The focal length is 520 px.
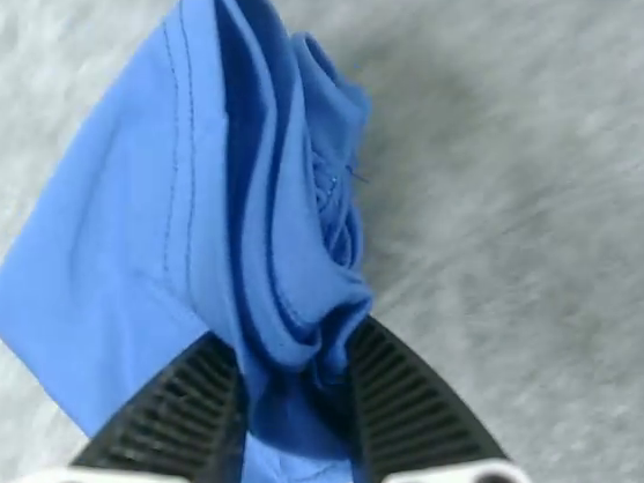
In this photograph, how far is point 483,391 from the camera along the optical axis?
0.638 feet

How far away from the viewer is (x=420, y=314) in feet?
0.633

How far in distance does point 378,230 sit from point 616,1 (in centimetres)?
10.6

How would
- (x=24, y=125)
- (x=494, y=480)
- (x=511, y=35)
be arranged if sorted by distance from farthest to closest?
(x=24, y=125)
(x=511, y=35)
(x=494, y=480)

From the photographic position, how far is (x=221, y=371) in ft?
0.346

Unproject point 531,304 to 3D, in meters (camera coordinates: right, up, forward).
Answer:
(0.074, -0.022, 0.186)

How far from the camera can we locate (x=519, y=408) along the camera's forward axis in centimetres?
19.4

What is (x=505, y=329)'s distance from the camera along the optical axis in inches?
7.45

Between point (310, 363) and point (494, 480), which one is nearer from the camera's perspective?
point (494, 480)

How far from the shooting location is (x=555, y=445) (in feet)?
0.637

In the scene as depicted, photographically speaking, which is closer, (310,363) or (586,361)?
(310,363)

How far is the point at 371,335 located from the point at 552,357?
0.103 metres

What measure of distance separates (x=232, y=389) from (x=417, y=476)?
4.0 centimetres

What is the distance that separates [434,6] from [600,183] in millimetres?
81

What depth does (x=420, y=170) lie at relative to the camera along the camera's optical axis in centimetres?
18.4

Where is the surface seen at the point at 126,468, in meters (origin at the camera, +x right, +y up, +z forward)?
(-0.030, -0.034, 0.080)

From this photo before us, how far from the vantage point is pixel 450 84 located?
17.8 centimetres

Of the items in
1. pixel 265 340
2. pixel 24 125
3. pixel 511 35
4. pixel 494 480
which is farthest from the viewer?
pixel 24 125

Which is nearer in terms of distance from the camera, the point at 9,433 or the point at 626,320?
the point at 626,320

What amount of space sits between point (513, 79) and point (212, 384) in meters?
0.139

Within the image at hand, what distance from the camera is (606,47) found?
170 mm

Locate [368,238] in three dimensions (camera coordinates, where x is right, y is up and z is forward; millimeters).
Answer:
(17, 1, 191)

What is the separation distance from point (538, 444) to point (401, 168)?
11.5 cm
